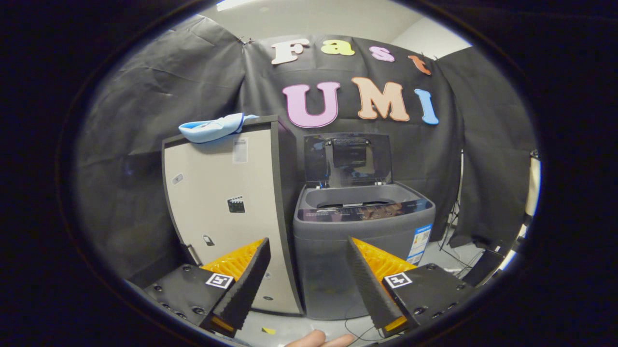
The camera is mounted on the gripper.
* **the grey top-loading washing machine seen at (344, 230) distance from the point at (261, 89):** 89.3 cm.
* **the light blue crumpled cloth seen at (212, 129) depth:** 23.2 cm.
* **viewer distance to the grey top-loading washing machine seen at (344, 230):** 30.7 cm.
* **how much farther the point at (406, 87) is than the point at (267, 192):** 36.8 cm.
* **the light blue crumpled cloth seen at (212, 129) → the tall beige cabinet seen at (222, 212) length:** 20.7 cm.
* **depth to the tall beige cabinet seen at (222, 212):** 31.1 cm.
